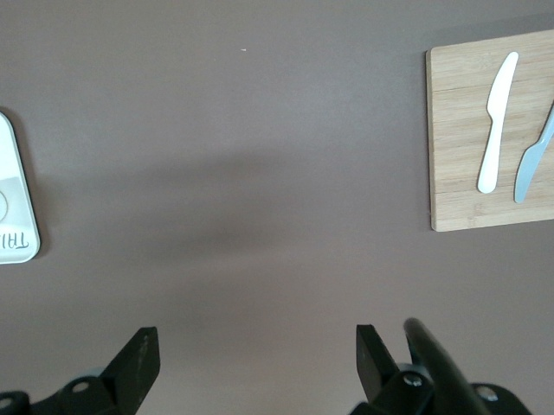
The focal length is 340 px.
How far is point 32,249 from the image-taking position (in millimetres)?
485

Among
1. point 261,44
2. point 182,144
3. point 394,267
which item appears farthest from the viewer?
point 394,267

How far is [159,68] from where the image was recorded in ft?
1.417

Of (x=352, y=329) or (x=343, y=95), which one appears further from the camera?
(x=352, y=329)

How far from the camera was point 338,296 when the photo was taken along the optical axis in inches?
19.63

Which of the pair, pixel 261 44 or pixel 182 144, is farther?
pixel 182 144

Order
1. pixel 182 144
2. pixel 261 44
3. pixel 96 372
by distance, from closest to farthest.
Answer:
pixel 261 44 → pixel 182 144 → pixel 96 372

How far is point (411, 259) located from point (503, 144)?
0.634 ft

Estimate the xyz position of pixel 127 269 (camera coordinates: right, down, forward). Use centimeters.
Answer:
(-22.5, 9.0, 49.5)

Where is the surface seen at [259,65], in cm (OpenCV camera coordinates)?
(-2.6, -18.5, 42.9)

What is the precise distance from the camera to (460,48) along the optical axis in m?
0.407

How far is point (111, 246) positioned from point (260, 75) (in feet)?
1.058

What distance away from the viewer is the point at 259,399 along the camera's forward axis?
543 millimetres

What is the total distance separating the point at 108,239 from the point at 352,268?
0.358m

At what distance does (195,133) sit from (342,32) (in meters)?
0.229

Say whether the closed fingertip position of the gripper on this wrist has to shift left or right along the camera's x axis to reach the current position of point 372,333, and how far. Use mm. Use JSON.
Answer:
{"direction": "right", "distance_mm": 49}

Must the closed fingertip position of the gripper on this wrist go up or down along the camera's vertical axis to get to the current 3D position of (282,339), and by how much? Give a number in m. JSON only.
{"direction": "down", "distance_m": 0.142}

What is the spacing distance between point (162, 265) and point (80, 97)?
255mm

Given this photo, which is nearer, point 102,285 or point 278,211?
point 278,211

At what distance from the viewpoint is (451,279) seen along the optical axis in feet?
1.605

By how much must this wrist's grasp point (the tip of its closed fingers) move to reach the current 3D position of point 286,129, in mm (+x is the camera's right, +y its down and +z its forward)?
(21, -166, 283)

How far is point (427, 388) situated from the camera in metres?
0.099

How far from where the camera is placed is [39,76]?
0.436 meters

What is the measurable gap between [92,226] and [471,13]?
0.579 m

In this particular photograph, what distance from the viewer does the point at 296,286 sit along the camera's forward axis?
497 millimetres

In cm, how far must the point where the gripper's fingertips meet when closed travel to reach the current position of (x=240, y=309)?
35.9

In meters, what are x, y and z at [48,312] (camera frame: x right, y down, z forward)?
(-0.358, 0.161, 0.515)
